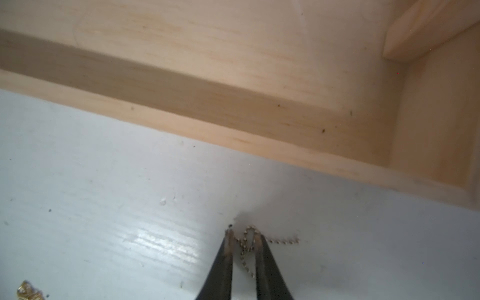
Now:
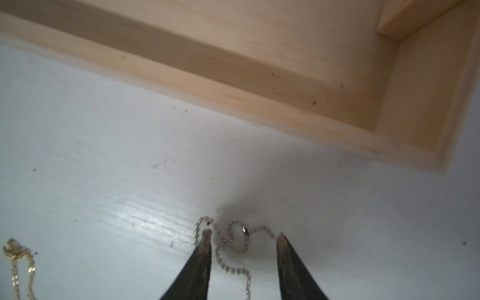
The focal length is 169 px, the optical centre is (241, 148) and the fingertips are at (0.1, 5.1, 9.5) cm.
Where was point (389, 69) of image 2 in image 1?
[400, 93]
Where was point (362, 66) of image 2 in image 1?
[370, 91]
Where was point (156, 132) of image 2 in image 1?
[164, 168]
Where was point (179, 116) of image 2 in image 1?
[187, 152]
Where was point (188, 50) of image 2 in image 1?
[194, 87]
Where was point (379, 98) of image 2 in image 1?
[393, 123]
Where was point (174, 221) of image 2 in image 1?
[184, 259]
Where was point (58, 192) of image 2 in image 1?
[70, 232]
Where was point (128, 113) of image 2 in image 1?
[137, 151]
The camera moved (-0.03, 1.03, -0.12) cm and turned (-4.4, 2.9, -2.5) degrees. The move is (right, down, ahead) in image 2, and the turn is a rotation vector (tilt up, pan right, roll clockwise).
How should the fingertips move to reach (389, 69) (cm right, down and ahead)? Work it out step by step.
Same point in image 1: (400, 93)
Lens distortion: small, but non-square pixels can throw off triangulation
Depth by eye ≈ 9.7 cm
Right of the camera ≈ 8.6 cm
Down from the camera ≈ -4.3 cm
Offset = (right, down, depth) - fingertips = (8.6, -4.3, 9.7) - (0.1, 5.1, 9.5) = (8.5, -9.4, 0.2) cm
Between the fingers? no
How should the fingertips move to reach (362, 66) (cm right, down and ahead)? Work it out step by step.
Same point in image 1: (370, 91)
Lens distortion: small
Without the rotation = (370, 91) rotated by (4.4, -2.9, 2.5) degrees = (363, 84)
Disparity in y = 84 - 66 = 18 px
Pixels from centre = 84 - 148 = -64 px
Depth = (focal length * move down - pixels from centre * move ahead) / disparity = (169 * 1.03 - (-64) * (-0.12)) / 18 = (174.07 - 7.68) / 18 = 166.39 / 18 = 9.2 cm
Right of the camera ≈ 6.6 cm
Down from the camera ≈ -4.2 cm
Offset = (right, down, depth) - fingertips = (6.6, -4.2, 9.2) - (0.1, 5.1, 9.5) = (6.5, -9.3, -0.3) cm
Between the fingers? no
